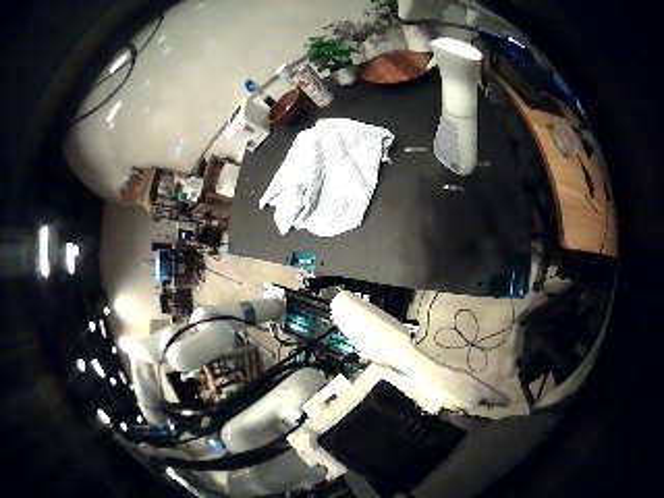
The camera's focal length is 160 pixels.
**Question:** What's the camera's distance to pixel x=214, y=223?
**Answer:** 2834 millimeters.

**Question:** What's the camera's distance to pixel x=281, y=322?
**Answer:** 578 millimeters.

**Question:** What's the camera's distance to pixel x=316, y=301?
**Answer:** 514 millimeters.

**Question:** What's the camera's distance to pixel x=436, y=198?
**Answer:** 281 millimeters.

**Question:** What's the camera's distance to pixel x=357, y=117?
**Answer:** 403 millimeters.

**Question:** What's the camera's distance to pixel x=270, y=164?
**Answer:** 615 millimeters.

